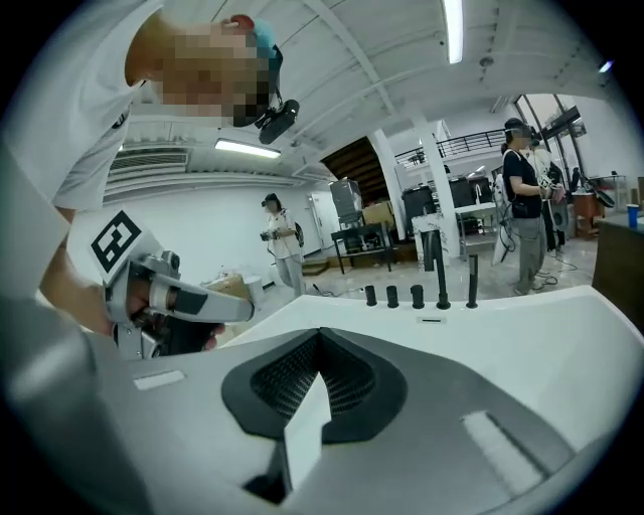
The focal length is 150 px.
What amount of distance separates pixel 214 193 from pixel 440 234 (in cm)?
408.3

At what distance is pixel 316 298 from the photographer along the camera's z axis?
88.3cm

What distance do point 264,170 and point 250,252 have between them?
2.074 metres

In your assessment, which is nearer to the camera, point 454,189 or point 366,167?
point 454,189

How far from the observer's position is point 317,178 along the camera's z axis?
4.245 meters

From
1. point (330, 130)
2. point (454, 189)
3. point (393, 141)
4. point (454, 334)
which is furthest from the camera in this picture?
point (393, 141)

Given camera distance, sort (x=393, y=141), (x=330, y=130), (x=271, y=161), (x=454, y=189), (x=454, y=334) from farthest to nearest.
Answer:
(x=393, y=141) → (x=271, y=161) → (x=330, y=130) → (x=454, y=189) → (x=454, y=334)

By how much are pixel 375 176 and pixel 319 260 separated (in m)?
2.748

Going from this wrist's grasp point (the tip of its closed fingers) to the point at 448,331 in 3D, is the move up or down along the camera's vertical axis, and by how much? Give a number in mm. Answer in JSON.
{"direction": "down", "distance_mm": 226}

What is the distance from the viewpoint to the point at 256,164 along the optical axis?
9.794 feet

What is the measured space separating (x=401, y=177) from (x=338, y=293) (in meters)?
3.440

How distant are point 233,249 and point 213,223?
0.681m

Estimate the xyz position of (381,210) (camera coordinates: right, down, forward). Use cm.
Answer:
(112.1, -82.8, 267.0)

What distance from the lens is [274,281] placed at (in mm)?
3528

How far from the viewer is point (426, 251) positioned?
33.1cm

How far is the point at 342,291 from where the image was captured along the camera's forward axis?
7.423 ft

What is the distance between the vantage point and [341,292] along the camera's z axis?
2227 mm

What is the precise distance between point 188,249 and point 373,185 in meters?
4.705

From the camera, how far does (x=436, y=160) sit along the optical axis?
184.9 cm

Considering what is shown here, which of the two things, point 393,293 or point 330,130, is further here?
point 330,130

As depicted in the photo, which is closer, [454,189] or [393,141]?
[454,189]

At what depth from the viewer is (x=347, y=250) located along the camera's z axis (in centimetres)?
323.6

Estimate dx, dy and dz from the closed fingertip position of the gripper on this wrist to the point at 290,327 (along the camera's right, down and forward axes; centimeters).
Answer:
(-17.3, 36.1, 70.1)

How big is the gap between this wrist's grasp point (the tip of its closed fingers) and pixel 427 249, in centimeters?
35.5

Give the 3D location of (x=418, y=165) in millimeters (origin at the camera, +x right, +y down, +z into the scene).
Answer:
(4616, -4301, 5948)

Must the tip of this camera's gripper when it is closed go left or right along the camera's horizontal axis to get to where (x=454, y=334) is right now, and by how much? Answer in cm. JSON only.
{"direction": "right", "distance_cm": 48.7}

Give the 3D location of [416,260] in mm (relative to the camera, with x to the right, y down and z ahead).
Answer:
(1718, 93, 2511)
